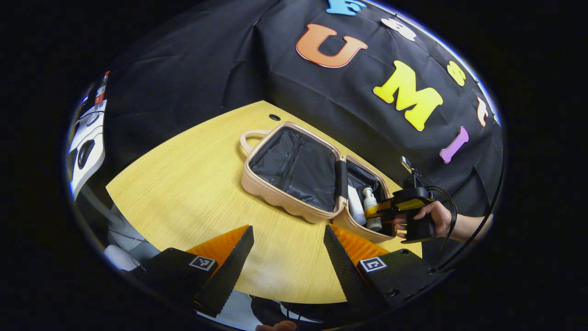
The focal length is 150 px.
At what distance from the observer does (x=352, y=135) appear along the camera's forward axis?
0.661m

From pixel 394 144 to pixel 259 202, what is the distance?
0.710m

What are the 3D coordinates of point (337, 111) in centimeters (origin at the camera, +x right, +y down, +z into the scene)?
(20.3, -29.2, 60.2)

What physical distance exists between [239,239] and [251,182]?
142mm

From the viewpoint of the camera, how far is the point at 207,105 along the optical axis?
1.813 ft

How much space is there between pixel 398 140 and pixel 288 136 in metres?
0.585

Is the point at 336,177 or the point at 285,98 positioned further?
the point at 285,98

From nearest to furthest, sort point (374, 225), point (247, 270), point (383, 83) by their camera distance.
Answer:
point (247, 270) < point (374, 225) < point (383, 83)

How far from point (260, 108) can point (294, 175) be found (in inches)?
16.65

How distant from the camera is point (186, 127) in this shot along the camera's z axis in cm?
52.3

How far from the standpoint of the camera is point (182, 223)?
15.6cm

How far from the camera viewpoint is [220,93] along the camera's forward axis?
0.559 m

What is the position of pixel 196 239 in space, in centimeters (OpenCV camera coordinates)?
(-14.2, 11.9, 15.2)

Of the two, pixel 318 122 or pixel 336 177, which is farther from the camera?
pixel 318 122

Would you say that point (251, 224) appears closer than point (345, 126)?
Yes

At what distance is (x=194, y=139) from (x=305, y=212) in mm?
306

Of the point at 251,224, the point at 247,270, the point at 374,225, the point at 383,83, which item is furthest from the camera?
the point at 383,83

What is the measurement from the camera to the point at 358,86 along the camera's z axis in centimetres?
50.1

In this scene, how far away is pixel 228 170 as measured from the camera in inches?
10.79

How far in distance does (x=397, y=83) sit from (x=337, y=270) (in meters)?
0.762

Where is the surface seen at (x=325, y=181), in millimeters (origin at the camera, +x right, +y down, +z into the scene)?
(76, 38, 332)

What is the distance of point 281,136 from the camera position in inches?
14.89

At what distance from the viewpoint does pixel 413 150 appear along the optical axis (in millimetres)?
591
